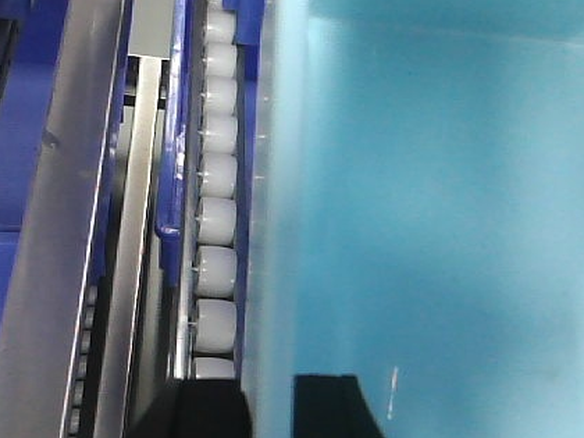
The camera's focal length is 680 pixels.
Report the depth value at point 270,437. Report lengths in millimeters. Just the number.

85

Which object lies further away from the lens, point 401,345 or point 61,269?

point 61,269

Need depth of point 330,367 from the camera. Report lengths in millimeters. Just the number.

220

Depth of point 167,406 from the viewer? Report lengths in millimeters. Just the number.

98

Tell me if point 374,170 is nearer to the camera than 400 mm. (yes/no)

yes

